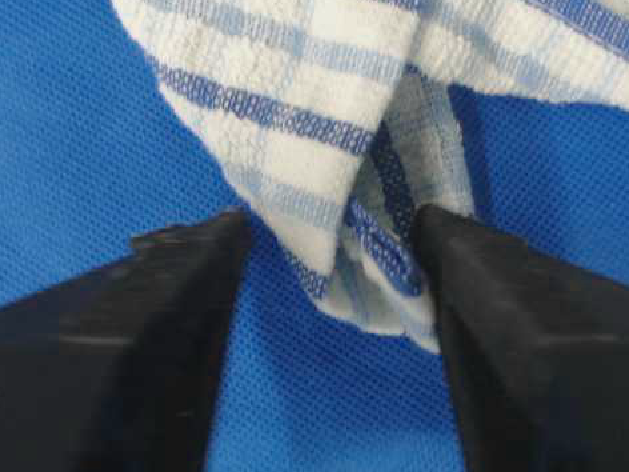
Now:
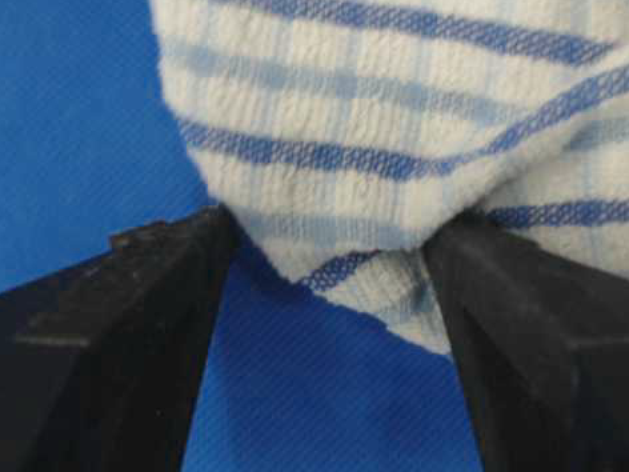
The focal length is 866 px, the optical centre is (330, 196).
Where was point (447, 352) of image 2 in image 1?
moved
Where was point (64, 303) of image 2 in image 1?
on the gripper
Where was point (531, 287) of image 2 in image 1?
on the gripper
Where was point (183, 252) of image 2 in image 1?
on the gripper
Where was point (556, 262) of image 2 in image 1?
on the gripper
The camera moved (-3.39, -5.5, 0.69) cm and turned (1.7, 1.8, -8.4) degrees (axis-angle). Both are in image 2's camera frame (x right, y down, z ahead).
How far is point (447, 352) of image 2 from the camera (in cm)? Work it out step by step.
In image 1: it moved, so can't triangulate
Depth by eye ≈ 15.9 cm
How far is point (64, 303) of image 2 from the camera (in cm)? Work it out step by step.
In image 1: it moves with the camera, so can't triangulate
Depth by eye ≈ 10.1 cm
